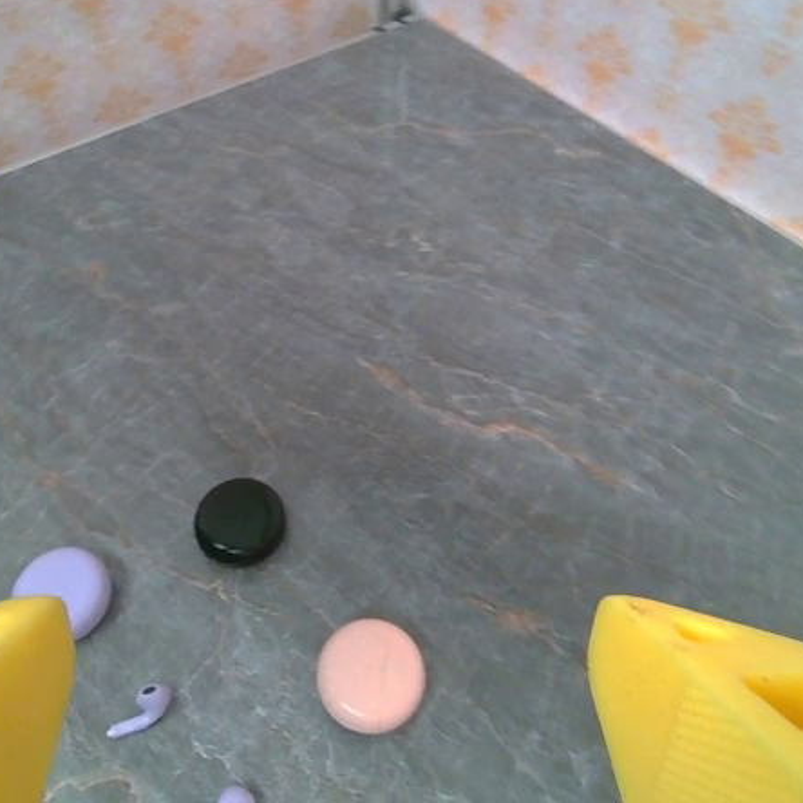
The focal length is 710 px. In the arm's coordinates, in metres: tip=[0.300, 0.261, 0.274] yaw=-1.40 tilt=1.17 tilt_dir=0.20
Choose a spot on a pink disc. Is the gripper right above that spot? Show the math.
Pink disc: pixel (371, 675)
Spot straight below the gripper: below the picture
Error right in the picture ≈ 0.005 m
Error up in the picture ≈ 0.066 m
Picture right, in the arm's axes = (cos(yaw), sin(yaw)) = (cos(-1.40), sin(-1.40)) = (0.170, -0.985)
Picture up, in the arm's axes = (-sin(yaw), cos(yaw)) = (0.985, 0.170)
Move = error right × picture right + error up × picture up = 0.005 × (0.170, -0.985) + 0.066 × (0.985, 0.170) = (0.066, 0.006) m
New position = tip + move = (0.300, 0.261) + (0.066, 0.006) = (0.366, 0.267) m
Length of the move = √(0.066² + 0.006²) = 0.066 m
Lined up (within 0.02 m)? 0.066 ≥ 0.02, so no
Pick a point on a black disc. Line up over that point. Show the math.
Black disc: pixel (237, 521)
Spot straight below the gripper: below the picture
Error right in the picture ≈ -0.061 m
Error up in the picture ≈ 0.144 m
Picture right, in the arm's axes = (cos(yaw), sin(yaw)) = (cos(-1.40), sin(-1.40)) = (0.170, -0.985)
Picture up, in the arm's axes = (-sin(yaw), cos(yaw)) = (0.985, 0.170)
Move = error right × picture right + error up × picture up = -0.061 × (0.170, -0.985) + 0.144 × (0.985, 0.170) = (0.131, 0.085) m
New position = tip + move = (0.300, 0.261) + (0.131, 0.085) = (0.431, 0.346) m
Length of the move = √(0.131² + 0.085²) = 0.156 m
Lined up before moving (within 0.02 m)? 0.156 ≥ 0.02, so no
